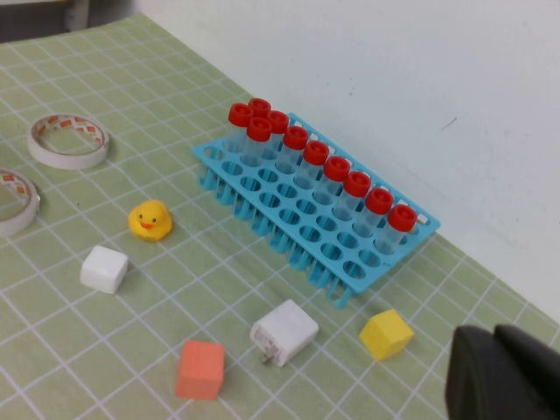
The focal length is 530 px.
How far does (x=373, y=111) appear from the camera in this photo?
2.514 ft

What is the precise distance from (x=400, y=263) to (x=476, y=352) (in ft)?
1.971

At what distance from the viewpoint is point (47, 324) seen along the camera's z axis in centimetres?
48.3

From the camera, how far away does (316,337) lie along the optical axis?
21.93 inches

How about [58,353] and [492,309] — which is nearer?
[58,353]

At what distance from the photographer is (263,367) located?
512 millimetres

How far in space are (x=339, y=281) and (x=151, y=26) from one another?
0.641m

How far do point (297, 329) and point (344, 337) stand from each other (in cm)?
7.8

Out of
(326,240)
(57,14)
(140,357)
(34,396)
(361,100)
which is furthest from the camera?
(57,14)

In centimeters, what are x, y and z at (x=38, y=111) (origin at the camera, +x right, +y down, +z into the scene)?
(-31.3, -14.0, 71.2)

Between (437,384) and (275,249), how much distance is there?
232 mm

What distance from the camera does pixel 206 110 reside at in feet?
2.735

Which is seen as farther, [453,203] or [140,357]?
[453,203]

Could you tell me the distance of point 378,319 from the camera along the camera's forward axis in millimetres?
553

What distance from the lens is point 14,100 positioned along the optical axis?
0.714 metres

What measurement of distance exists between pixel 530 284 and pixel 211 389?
462 mm

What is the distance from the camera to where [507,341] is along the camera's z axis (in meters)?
0.103

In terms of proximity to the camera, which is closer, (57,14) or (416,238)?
(416,238)

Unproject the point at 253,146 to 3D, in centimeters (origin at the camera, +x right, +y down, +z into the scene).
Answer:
(-2.6, -8.8, 67.2)

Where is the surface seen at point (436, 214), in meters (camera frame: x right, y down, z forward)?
(0.231, -0.002, 0.754)

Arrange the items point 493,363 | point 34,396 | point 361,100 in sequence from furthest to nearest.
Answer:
1. point 361,100
2. point 34,396
3. point 493,363

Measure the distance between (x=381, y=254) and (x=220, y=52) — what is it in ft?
1.670

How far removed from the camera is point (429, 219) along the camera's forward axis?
2.274ft
